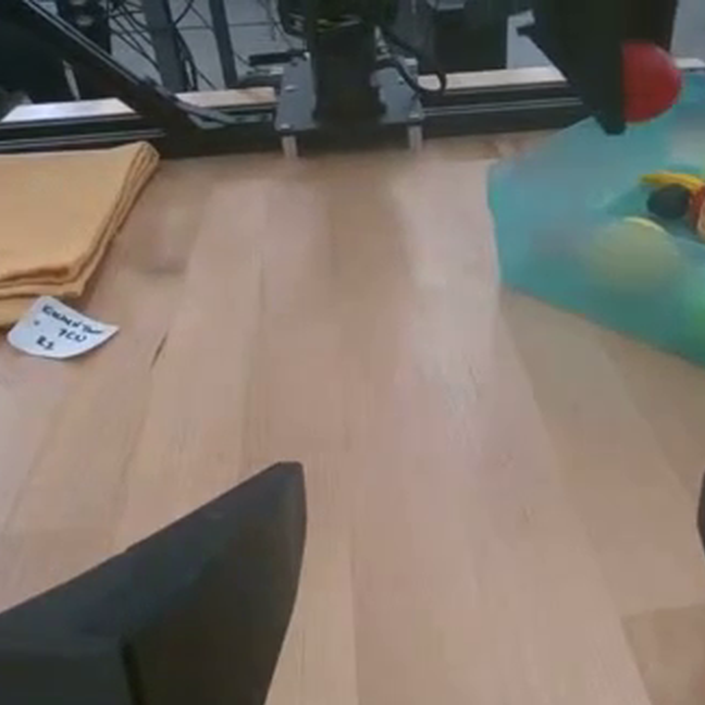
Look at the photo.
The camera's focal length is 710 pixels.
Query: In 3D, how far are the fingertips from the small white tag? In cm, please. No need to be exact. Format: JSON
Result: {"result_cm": 37}
